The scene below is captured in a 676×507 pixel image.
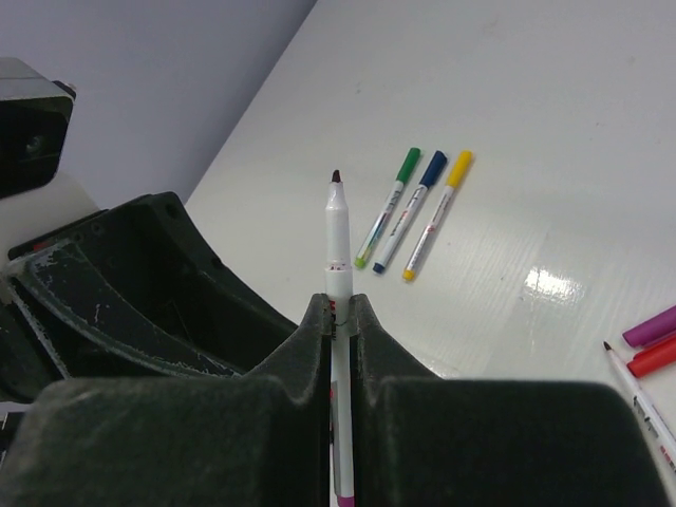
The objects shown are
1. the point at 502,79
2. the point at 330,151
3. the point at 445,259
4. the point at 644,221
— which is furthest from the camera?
the point at 330,151

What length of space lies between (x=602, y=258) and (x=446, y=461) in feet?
1.091

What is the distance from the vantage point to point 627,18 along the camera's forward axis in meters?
0.384

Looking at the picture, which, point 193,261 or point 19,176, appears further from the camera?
point 193,261

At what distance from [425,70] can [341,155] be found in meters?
0.146

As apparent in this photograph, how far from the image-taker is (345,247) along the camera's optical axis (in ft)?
0.460

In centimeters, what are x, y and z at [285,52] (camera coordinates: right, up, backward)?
(-10.3, 36.1, -71.9)

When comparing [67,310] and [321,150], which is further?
[321,150]

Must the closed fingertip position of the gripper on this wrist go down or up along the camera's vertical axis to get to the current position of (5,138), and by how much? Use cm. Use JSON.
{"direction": "up", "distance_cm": 5.5}

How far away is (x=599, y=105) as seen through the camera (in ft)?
1.188

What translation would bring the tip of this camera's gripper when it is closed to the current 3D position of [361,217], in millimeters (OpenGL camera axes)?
(19, 62, -304)

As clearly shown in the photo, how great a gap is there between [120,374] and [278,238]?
0.374 metres

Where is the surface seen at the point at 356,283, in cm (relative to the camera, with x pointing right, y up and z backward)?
(1.2, -2.5, -41.8)

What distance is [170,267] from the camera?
0.184 metres

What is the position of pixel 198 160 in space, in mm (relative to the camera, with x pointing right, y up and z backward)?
(-251, 169, -705)

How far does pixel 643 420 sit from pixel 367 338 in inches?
9.81

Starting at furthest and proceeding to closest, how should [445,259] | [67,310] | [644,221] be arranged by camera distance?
[445,259]
[644,221]
[67,310]

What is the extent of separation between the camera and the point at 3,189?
144mm

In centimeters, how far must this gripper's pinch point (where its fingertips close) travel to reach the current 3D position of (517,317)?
22.1

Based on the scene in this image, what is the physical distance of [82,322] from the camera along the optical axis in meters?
0.138

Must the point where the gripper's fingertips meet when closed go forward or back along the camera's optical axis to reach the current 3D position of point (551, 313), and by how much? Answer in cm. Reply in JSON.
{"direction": "forward", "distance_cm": 15.9}

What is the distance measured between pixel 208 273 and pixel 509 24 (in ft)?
1.508

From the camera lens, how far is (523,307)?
0.322 meters

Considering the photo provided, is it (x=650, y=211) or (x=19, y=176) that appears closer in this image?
(x=19, y=176)

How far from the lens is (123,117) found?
606 millimetres

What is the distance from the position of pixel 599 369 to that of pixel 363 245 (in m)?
0.228

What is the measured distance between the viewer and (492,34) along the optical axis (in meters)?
0.470
